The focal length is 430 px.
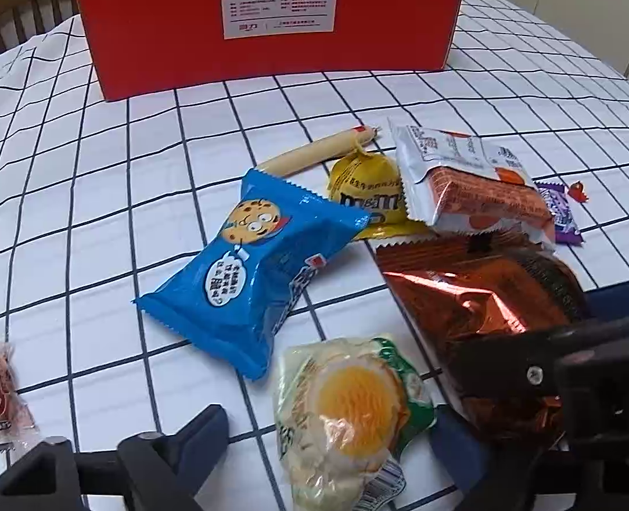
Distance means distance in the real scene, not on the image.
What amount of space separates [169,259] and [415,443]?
5.67 inches

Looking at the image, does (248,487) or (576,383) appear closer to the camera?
(576,383)

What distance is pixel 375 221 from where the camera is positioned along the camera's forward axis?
214 millimetres

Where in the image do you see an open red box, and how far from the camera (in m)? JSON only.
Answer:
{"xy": [270, 21], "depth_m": 0.285}

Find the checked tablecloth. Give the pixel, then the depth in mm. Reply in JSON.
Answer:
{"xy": [44, 212], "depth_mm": 232}

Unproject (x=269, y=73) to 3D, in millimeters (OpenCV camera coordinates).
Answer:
(-36, -145, 323)

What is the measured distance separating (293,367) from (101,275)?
0.125 m

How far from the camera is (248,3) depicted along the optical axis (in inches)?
10.60

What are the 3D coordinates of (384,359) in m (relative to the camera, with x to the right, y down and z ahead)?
(0.022, 0.033, 0.134)

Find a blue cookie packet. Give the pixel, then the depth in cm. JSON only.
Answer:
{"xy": [253, 270], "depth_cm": 16.6}

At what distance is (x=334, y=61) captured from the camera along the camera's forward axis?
1.064ft

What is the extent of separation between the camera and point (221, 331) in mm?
164

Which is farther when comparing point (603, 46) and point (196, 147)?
point (603, 46)

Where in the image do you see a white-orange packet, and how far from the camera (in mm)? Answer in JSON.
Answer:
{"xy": [474, 183], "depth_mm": 193}

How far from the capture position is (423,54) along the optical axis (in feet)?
1.075

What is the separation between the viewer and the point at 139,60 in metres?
0.286

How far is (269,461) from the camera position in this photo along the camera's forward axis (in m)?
0.150

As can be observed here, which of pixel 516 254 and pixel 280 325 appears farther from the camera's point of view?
pixel 280 325

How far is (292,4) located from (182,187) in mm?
157

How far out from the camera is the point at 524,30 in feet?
1.490

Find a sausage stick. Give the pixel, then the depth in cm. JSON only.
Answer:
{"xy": [317, 148], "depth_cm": 25.1}

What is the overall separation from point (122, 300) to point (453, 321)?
149mm
